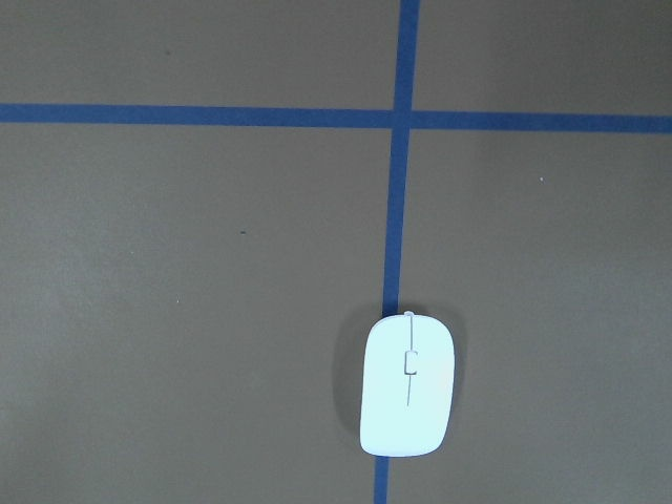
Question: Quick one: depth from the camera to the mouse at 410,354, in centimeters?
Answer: 30.1cm

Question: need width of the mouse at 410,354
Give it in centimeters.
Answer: 5.7cm

